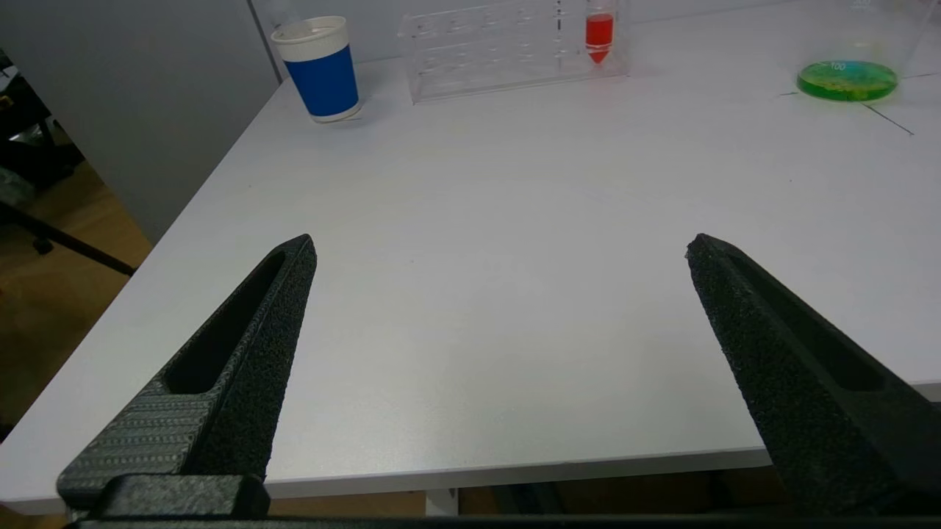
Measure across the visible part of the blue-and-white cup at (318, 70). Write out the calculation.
True size ≈ 6.5 cm
Edges: (291, 75), (352, 64)
Size in the image = sqrt((352 - 291)^2 + (75 - 64)^2) = 62 px
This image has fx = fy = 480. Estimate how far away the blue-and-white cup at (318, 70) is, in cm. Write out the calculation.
Depth = focal length * true size / size in the image = 480 * 6.5 / 62 = 50.3 cm
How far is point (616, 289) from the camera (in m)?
0.282
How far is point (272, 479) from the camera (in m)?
0.225
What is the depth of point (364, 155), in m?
0.457
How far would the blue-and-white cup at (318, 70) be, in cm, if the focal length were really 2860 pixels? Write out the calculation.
Depth = focal length * true size / size in the image = 2860 * 6.5 / 62 = 299.8 cm
